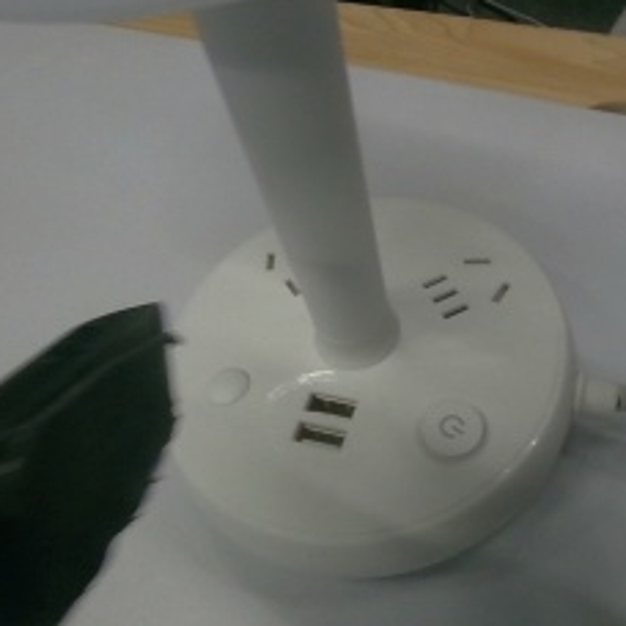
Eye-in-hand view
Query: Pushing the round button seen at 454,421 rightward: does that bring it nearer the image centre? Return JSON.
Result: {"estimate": "no"}
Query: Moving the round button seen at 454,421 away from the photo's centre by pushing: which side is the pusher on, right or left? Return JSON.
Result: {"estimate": "left"}
